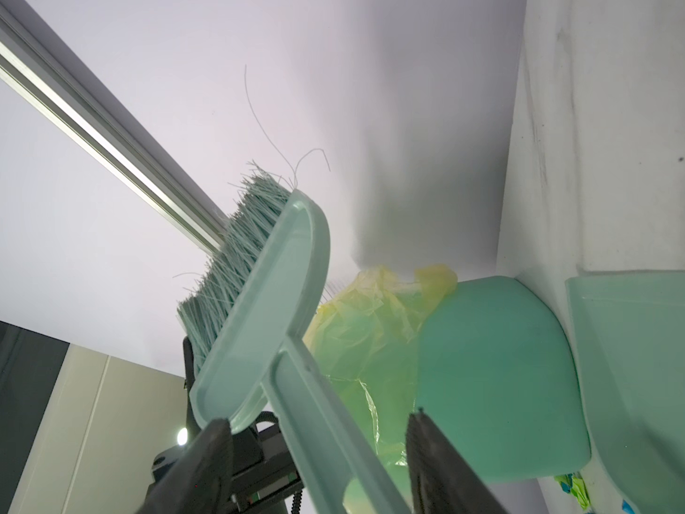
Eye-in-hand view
- Measure how far the point at [423, 196] and the point at [203, 298] are from each other. (in mm)
- Around 318 mm.
- Measure how far the point at [630, 15] and the point at [566, 133] are from each other. (in mm)
- Around 84 mm.
- Measure how far the point at [300, 41] and the point at [557, 51] are from each other. (in mm)
- Around 188 mm.
- The point at [644, 314] is how far from the camera? (in mm)
- Roughly 202 mm.
